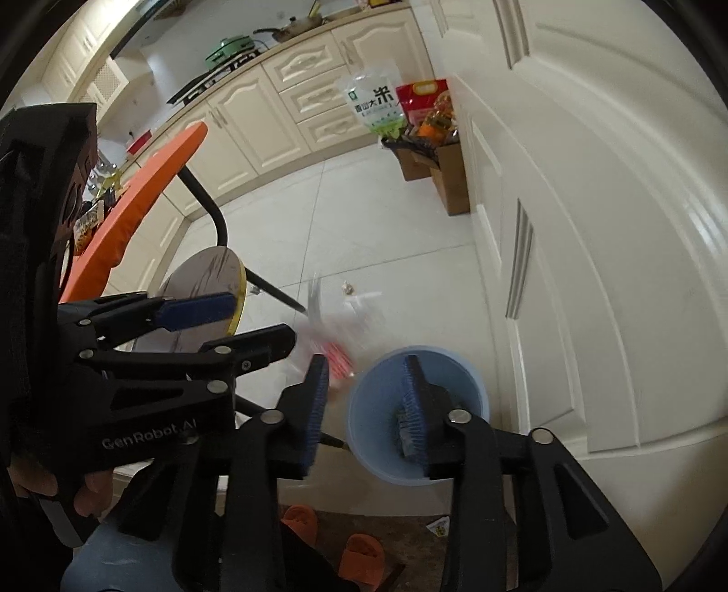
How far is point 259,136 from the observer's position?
4.777 ft

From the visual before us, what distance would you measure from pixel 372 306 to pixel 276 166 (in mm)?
1278

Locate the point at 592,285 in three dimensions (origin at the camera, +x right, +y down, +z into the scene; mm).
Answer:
(141, -4, 128)

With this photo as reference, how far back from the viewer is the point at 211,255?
574mm

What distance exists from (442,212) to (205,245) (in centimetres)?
148.1

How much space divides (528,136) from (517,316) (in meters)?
0.318

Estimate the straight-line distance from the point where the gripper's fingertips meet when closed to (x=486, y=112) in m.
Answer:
0.345

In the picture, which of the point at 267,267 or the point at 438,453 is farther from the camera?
the point at 267,267

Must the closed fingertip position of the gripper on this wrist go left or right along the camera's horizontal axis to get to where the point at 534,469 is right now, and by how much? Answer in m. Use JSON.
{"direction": "right", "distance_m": 0.045}

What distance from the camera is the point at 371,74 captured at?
108.6cm

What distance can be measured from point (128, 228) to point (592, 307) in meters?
0.354

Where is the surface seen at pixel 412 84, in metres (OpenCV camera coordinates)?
(0.205, -0.840, 0.893)

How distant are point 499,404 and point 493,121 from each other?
63.0 centimetres

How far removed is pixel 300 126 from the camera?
4.638 ft

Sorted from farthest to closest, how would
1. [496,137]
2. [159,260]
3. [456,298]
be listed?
[159,260], [456,298], [496,137]

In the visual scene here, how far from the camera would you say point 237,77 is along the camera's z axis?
1.115 meters

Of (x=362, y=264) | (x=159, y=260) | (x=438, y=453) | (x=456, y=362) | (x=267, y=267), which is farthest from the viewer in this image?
(x=159, y=260)

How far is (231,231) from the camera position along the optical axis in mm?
1558

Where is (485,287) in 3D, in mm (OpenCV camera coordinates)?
(372, -17, 780)

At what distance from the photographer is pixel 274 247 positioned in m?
1.290

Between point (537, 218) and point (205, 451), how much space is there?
0.923ft

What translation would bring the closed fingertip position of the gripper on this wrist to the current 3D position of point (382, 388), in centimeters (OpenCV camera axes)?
(4.3, 16.1, 42.4)

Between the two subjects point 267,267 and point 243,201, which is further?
point 243,201

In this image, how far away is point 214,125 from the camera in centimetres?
135.1

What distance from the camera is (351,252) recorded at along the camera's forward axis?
108.8cm

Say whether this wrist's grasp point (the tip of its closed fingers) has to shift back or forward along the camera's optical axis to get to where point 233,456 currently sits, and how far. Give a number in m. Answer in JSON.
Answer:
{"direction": "back", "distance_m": 0.067}

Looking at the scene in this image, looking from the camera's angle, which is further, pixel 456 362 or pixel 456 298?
pixel 456 298
